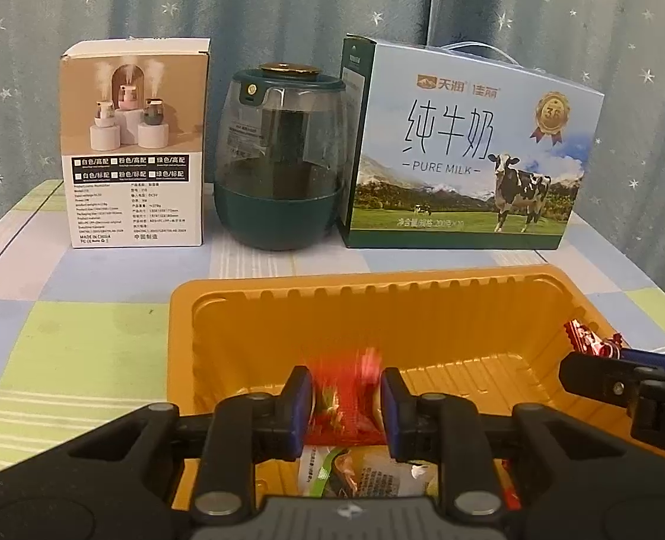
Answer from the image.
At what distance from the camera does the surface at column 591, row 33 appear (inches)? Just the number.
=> 21.1
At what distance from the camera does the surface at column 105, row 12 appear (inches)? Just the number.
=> 17.3
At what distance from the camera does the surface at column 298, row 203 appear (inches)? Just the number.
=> 15.6
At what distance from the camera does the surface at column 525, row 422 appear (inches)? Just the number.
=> 3.3
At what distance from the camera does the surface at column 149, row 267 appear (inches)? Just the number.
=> 14.5
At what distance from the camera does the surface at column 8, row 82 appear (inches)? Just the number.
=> 18.2
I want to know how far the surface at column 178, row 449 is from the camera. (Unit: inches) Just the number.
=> 3.5
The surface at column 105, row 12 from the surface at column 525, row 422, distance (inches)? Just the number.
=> 23.9
